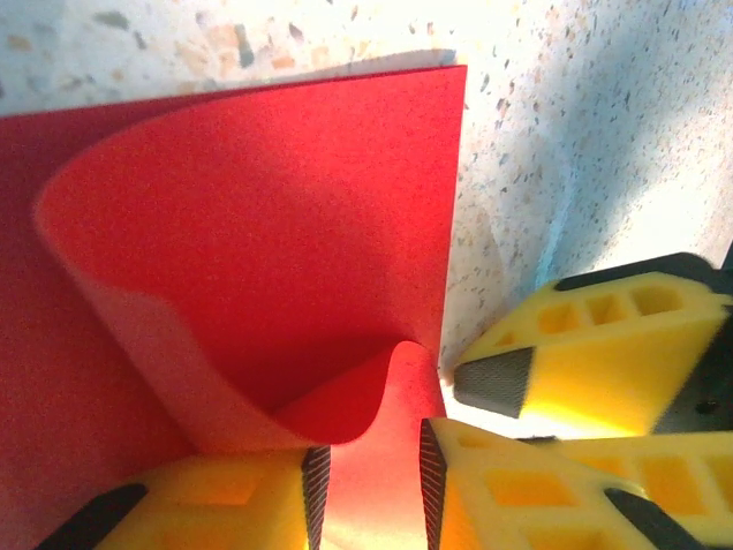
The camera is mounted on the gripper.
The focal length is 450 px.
Ranking the beige tabletop at (x=574, y=136) and the point at (x=425, y=446) by depth, the farther comes out as the beige tabletop at (x=574, y=136).
Seen from the camera, the point at (x=326, y=499) lies at a depth of 10.1 cm.
The real-world distance between the point at (x=684, y=187) and the beige tabletop at (x=574, y=136) is approximately 15.2 cm.
